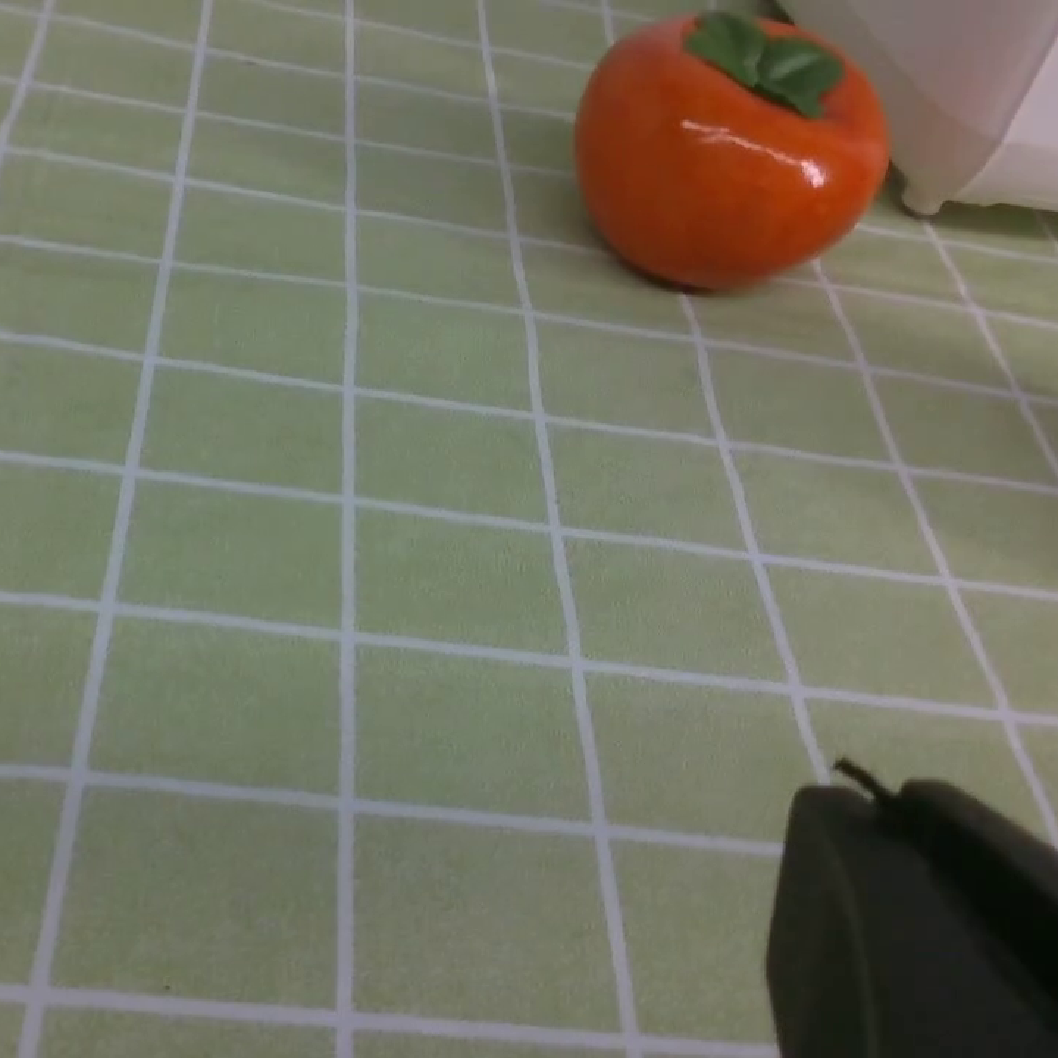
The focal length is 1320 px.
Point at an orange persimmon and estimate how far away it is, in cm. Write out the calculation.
Position in the image: (733, 122)
Endpoints: (576, 170), (886, 130)
Apparent size = √((886 - 576)² + (170 - 130)²) = 313 px
True size ≈ 8.4 cm
Depth = focal length × true size / apparent size = 1320 × 8.4 / 313 = 35.4 cm
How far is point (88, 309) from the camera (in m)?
0.323
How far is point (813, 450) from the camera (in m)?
0.343
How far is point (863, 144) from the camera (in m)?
0.353
